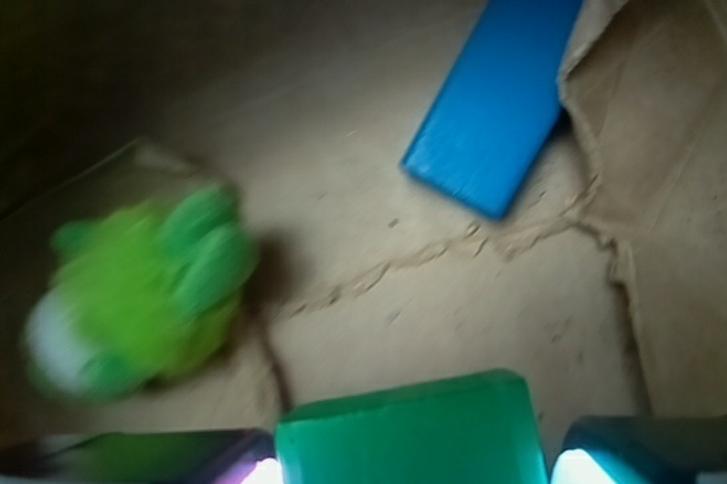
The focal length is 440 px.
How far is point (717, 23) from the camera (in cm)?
11.6
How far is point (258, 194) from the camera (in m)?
0.14
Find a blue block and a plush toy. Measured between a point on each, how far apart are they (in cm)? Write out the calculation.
Blue block: pixel (477, 142), depth ≈ 12.2 cm
Plush toy: pixel (140, 302), depth ≈ 10.8 cm
Difference across the image ≈ 9.7 cm
Depth difference = 12.2 − 10.8 = 1.4 cm
Distance = √(difference across the image² + depth difference²) = √(9.7² + 1.4²) = 9.8 cm
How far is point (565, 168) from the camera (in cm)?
12.8
